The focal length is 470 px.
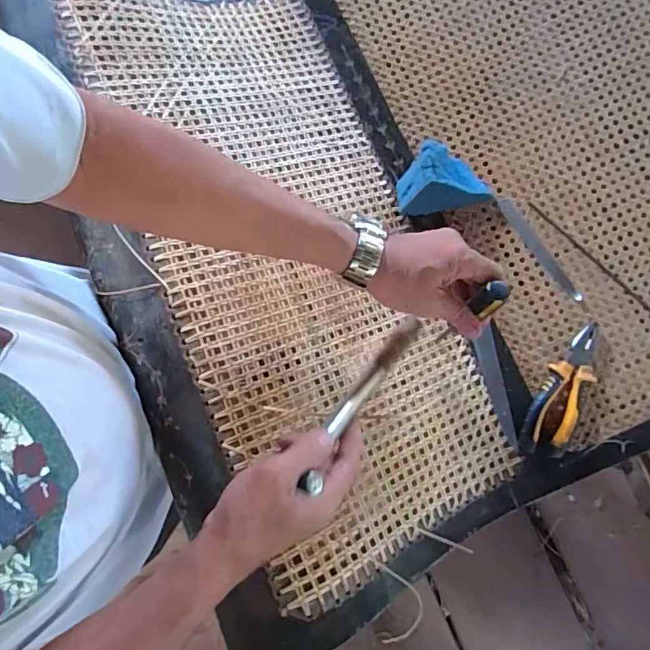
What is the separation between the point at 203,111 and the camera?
530 mm

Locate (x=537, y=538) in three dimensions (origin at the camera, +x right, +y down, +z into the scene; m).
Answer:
(0.566, 0.570, 1.246)

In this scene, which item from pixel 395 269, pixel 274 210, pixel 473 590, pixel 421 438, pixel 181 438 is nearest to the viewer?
pixel 274 210

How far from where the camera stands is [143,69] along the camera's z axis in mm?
514

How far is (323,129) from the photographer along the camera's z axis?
1.909 feet

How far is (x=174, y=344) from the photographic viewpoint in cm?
44.5

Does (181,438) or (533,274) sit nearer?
(181,438)

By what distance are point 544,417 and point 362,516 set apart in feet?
0.79

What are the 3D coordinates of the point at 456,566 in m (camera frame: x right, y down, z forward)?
(0.354, 0.647, 1.254)

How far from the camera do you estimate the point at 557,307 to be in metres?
0.55

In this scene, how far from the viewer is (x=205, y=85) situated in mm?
541

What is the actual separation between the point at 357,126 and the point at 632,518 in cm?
123.8

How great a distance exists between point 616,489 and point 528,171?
103.6 cm

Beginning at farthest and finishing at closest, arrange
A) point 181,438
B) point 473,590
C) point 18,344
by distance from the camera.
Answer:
point 473,590, point 181,438, point 18,344

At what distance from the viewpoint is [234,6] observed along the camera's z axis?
0.61 meters

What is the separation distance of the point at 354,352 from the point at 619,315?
316 mm

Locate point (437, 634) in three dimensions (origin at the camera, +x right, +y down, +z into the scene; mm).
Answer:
(290, 797, 1205)

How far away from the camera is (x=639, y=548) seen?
1210 millimetres

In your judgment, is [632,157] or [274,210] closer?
[274,210]

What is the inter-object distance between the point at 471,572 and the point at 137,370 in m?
1.16

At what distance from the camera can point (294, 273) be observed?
1.657ft

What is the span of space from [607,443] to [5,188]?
2.010 ft

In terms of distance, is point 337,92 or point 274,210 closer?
point 274,210
